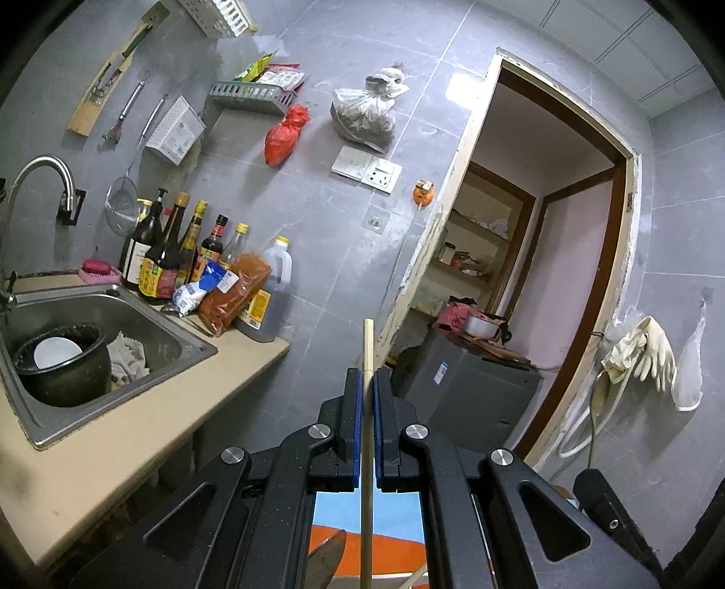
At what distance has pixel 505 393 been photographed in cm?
111.8

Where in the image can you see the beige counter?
[136,431]

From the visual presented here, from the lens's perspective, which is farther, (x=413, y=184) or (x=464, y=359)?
(x=464, y=359)

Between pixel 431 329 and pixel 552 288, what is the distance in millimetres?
775

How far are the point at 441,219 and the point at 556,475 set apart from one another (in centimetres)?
102.8

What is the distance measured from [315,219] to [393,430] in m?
0.68

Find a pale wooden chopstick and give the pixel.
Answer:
(368,345)

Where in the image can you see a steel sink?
(150,326)

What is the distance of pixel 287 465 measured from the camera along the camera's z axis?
0.06 m

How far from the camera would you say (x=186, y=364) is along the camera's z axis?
0.40 metres

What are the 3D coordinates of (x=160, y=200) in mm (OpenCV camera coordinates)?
(-510, -263, 520)

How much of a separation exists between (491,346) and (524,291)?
719mm

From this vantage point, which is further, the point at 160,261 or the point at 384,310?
the point at 384,310

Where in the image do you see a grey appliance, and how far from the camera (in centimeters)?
[471, 385], 110.3 centimeters

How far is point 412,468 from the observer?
0.223 feet

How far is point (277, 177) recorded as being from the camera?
687 millimetres

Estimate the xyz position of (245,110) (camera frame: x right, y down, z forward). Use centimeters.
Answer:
(-37.6, -61.5, 66.1)

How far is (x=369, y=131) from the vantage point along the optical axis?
0.60 m

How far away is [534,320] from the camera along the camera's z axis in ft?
4.75

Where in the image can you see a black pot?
(64,367)

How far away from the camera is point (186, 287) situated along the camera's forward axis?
1.889 ft

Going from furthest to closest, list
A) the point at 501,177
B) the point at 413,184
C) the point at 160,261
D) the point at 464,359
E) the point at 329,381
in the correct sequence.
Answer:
the point at 501,177 → the point at 464,359 → the point at 329,381 → the point at 413,184 → the point at 160,261

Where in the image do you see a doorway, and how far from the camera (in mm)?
(544, 254), 1559 mm
